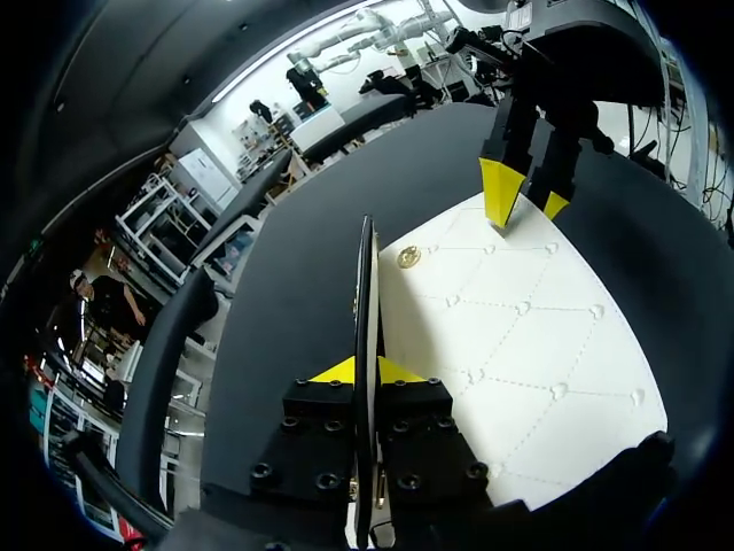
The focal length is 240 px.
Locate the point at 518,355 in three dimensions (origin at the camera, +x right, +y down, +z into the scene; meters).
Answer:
(0.071, 0.038, 0.092)

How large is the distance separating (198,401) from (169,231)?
2614 millimetres

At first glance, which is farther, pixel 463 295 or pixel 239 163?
pixel 239 163

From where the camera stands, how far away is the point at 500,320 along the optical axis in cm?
11.1

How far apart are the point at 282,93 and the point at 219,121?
5.493ft

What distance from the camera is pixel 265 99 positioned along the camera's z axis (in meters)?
3.964

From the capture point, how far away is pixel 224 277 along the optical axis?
1.628 m

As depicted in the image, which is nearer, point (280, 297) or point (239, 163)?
point (280, 297)

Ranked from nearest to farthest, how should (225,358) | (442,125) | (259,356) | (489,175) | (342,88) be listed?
1. (489,175)
2. (259,356)
3. (225,358)
4. (442,125)
5. (342,88)

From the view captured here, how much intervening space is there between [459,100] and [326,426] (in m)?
2.473

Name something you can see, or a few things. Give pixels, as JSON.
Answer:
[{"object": "panel", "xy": [407, 257]}]

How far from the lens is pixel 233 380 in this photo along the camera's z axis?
0.283 metres

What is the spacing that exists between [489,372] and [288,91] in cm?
570.5

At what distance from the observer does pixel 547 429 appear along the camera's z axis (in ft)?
0.208

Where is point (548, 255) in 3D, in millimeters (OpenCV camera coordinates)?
(104, -10, 110)

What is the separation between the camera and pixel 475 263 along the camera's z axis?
0.145 m

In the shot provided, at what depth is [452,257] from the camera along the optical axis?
16.2 centimetres

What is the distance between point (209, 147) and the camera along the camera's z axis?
3.950m
